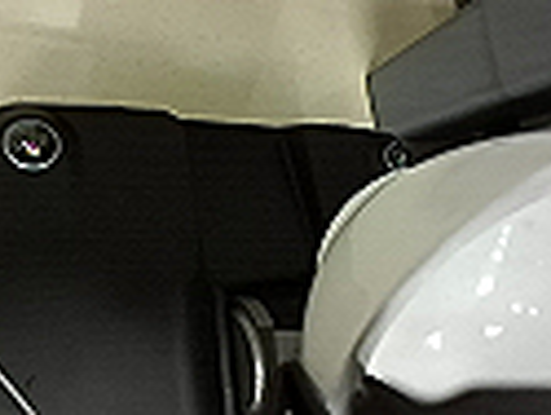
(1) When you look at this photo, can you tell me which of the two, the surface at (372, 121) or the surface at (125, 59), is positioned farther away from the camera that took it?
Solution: the surface at (372, 121)
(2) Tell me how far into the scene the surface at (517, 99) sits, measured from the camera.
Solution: roughly 82.5 cm
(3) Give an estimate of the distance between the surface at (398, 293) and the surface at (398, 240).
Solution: roughly 2.5 cm
